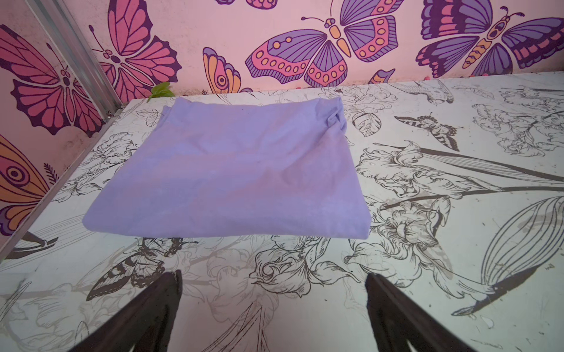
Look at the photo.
**Find the gripper displacement, left-right and up-down in the camera view, that aligns it with the small green leaf.**
Needs 22.9 centimetres to the left and 4.7 centimetres up to point at the small green leaf.

**84 centimetres forward along the gripper axis — would that still leave it short of the small green leaf? Reply YES or NO.**
NO

**Please report the distance between the fingertips and the shirt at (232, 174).**
That's about 13.6 centimetres.

